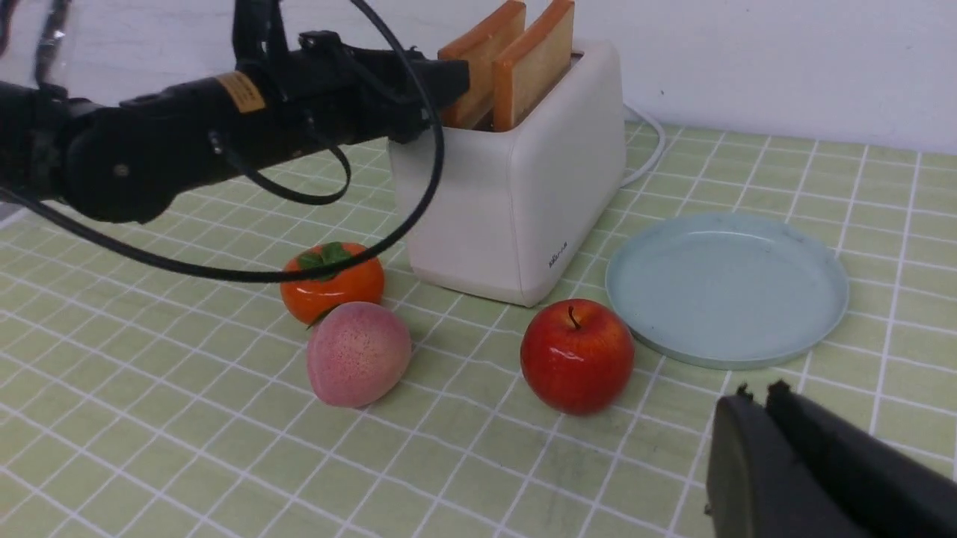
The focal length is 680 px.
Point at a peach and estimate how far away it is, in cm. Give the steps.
Location: (360, 341)
Endpoints: (306, 354), (410, 354)
Span in pixels = 410 − 306 = 104 px
Physical span ≈ 7.7 cm
Depth = focal length × physical span / span in pixels = 680 × 7.7 / 104 = 50.3 cm
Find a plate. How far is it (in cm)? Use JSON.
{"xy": [729, 286], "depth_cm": 57.1}
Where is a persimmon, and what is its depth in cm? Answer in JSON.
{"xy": [314, 296], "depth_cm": 57.0}
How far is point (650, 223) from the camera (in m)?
0.66
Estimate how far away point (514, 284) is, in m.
0.55
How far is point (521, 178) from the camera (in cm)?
48.8
